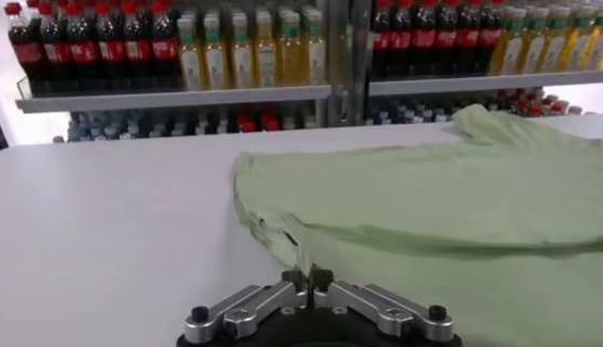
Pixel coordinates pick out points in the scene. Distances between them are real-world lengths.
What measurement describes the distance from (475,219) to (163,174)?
36.9 cm

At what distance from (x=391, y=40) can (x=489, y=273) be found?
91.0 centimetres

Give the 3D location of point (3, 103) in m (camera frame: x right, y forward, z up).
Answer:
(-1.320, 1.526, 0.308)

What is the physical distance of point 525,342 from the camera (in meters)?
0.25

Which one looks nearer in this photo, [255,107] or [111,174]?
[111,174]

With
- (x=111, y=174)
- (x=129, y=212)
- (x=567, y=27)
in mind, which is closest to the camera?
(x=129, y=212)

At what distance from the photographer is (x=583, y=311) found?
27.6cm

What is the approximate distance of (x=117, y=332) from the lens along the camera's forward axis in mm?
250

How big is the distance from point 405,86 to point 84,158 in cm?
92.0

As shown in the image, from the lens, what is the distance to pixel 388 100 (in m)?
1.36

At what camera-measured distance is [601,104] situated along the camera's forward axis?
1851 millimetres

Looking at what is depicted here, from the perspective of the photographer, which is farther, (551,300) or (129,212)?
(129,212)

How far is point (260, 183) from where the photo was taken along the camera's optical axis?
430mm

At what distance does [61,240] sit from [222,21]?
2.847 feet

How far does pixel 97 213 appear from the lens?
14.79 inches

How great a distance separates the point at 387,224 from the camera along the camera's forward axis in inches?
14.46

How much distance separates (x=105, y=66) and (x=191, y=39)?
0.25 m

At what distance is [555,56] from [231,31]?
1.02 meters

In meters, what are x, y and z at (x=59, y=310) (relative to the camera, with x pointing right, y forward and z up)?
(-0.189, 0.264, -0.107)

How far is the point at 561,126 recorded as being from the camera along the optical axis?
0.61 m

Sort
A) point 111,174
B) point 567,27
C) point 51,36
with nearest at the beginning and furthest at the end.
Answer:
point 111,174
point 51,36
point 567,27

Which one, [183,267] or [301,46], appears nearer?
[183,267]

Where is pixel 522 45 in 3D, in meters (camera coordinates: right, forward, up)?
(0.683, 1.155, 0.396)
